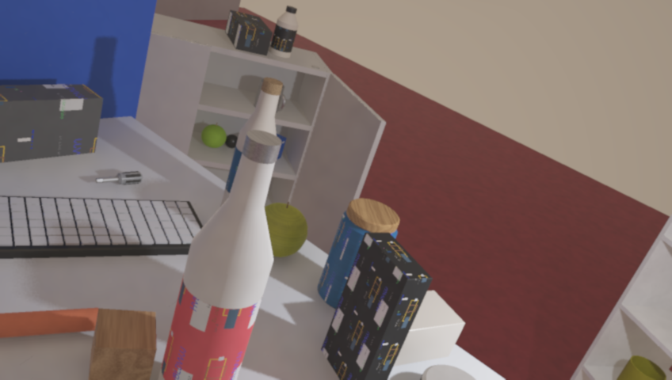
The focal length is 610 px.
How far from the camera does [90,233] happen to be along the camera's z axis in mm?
798

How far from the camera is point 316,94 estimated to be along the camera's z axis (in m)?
1.776

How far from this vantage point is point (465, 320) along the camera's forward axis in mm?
2393

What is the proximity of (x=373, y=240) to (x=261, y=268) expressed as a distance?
17.9cm

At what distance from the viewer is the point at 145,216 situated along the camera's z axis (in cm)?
87.6

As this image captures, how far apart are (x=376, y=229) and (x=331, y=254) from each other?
3.25 inches

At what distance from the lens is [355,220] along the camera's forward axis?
793 millimetres

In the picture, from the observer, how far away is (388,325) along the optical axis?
0.647 metres

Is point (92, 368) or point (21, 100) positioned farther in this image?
point (21, 100)

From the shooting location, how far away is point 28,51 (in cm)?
99.0

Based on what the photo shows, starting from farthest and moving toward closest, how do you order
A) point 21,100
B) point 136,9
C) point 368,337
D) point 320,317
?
point 136,9, point 21,100, point 320,317, point 368,337

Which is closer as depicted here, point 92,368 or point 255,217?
point 255,217

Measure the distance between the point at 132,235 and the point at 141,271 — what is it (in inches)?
2.46

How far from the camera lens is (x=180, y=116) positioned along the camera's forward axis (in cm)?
164.5

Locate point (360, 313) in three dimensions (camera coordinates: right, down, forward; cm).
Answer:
(2.8, 14.1, 68.8)

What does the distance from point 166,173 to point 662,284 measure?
1.226 meters

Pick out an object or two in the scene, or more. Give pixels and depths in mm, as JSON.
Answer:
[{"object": "block", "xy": [123, 345], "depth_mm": 586}, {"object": "screwdriver", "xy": [123, 178], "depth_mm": 957}, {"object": "box", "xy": [375, 309], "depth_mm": 666}, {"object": "bottle", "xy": [225, 275], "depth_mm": 519}]

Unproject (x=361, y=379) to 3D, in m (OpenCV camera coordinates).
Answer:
(0.029, 0.214, 0.682)
